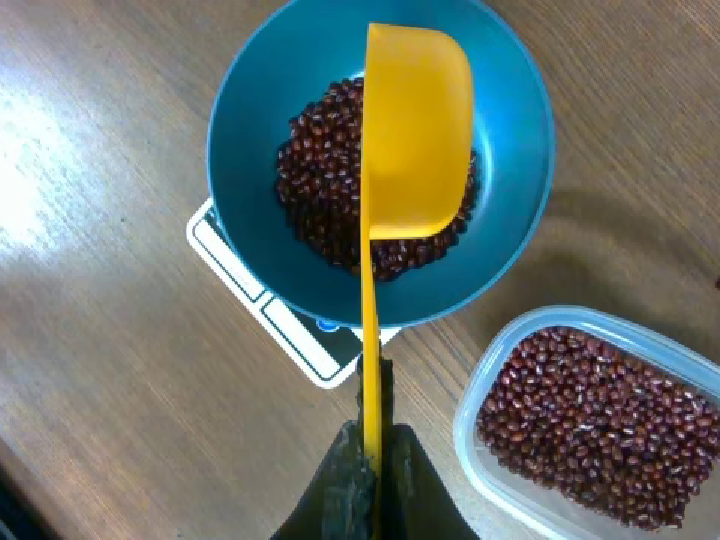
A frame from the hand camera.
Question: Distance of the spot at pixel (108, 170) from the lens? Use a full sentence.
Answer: From the viewpoint of this photo, the spot at pixel (108, 170) is 37.1 cm away.

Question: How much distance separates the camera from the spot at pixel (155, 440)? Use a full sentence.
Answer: From the viewpoint of this photo, the spot at pixel (155, 440) is 37.4 cm away.

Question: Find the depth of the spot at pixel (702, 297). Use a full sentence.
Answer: Judging by eye, the spot at pixel (702, 297) is 29.8 cm from the camera.

